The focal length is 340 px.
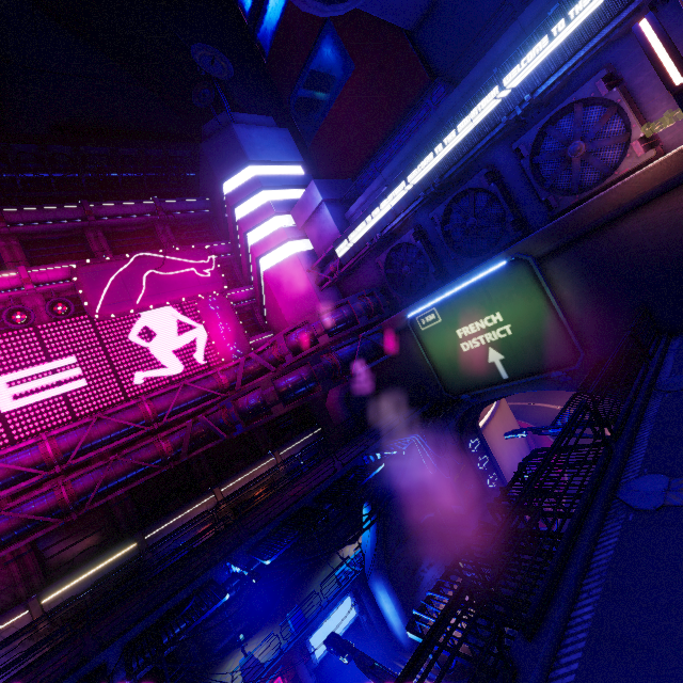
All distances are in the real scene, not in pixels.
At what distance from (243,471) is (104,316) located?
14.6 meters

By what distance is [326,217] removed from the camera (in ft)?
87.0

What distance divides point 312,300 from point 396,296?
754 cm

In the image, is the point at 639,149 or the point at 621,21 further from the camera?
the point at 639,149

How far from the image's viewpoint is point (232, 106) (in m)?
37.7

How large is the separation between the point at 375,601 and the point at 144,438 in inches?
751

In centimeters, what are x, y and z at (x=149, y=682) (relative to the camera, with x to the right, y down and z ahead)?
(-1128, 2008, 2011)

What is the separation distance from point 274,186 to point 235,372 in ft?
54.4

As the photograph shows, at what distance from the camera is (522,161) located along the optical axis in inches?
639

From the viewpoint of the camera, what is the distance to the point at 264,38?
35.4 meters

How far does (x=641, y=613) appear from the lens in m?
4.29

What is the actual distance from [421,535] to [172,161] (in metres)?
44.5

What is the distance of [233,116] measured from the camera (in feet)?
100

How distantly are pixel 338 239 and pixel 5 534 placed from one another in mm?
24526

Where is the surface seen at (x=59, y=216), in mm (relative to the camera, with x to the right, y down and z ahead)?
(-20380, -9053, 24656)

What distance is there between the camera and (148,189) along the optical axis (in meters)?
36.1

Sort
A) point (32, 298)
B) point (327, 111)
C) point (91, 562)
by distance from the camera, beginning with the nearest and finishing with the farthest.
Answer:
point (91, 562) < point (32, 298) < point (327, 111)

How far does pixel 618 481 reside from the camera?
6.69 metres

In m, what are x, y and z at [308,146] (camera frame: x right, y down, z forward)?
(-3.36, -20.12, 35.28)

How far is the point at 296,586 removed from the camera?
25234 mm

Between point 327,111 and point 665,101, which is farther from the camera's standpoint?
point 327,111

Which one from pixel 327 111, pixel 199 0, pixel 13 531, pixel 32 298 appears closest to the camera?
pixel 13 531
